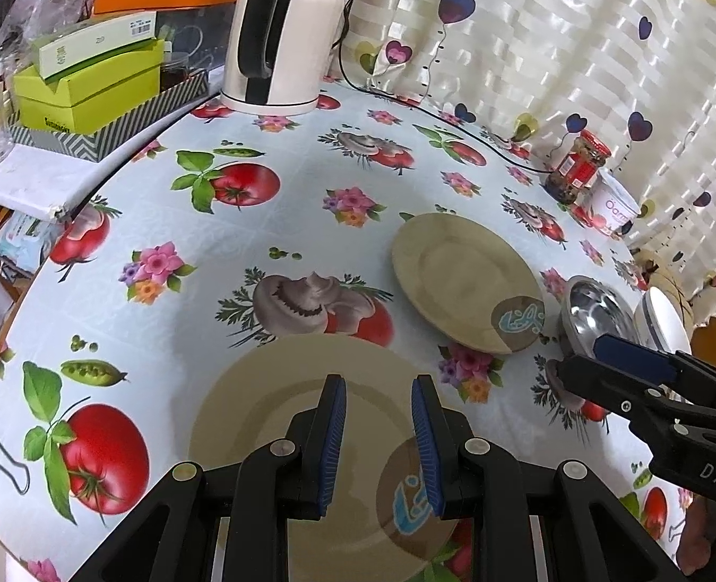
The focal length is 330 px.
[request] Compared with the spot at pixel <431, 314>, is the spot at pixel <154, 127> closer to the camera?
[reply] no
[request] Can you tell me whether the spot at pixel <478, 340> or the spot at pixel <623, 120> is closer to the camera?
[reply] the spot at pixel <478, 340>
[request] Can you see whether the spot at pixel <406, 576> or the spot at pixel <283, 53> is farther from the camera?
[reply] the spot at pixel <283, 53>
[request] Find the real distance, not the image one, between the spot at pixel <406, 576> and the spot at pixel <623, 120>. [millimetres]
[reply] approx. 778 mm
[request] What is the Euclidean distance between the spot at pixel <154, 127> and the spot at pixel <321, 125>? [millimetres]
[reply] approx. 221 mm
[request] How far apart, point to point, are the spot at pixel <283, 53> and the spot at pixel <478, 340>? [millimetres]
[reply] approx. 371 mm
